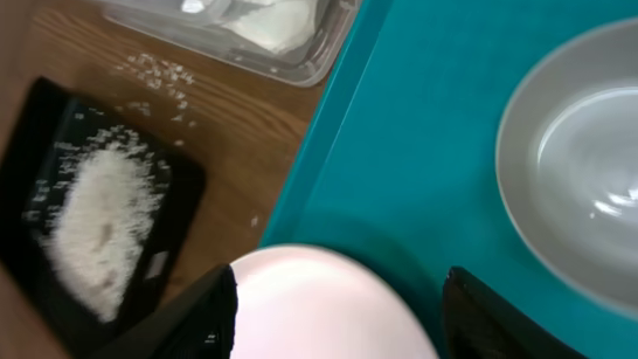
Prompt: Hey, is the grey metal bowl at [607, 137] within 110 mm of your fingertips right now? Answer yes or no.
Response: no

